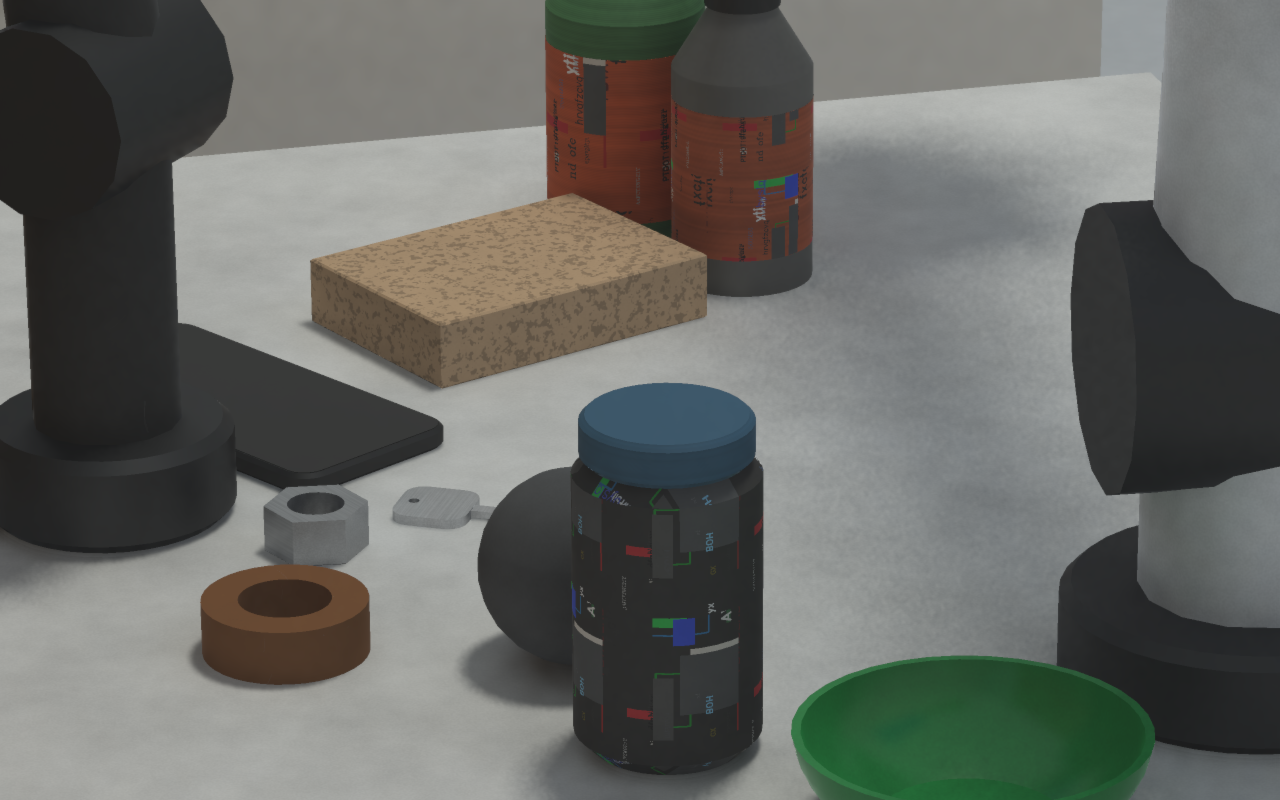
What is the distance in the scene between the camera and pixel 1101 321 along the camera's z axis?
6.007 ft

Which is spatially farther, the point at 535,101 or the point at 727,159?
the point at 535,101

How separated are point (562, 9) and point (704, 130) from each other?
0.275 ft

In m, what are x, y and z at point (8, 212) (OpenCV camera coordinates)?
(-0.260, -0.077, 2.313)

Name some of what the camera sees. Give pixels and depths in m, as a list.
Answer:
- box (508,289): 2.153 m

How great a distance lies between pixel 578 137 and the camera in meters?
2.245

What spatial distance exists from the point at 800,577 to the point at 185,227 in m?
0.431

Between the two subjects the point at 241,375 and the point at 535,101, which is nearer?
the point at 241,375

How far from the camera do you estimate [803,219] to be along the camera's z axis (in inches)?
87.42

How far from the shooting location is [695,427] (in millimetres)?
1786

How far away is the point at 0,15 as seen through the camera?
2.438 meters

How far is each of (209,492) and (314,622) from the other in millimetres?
127

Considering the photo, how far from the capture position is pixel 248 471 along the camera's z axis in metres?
2.048

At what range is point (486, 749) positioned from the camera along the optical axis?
6.022 feet

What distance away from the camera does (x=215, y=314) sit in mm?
2203

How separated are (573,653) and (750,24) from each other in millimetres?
437

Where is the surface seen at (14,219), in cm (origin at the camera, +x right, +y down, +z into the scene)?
(-25.6, -7.4, 230.5)

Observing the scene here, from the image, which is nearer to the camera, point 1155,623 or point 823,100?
point 1155,623
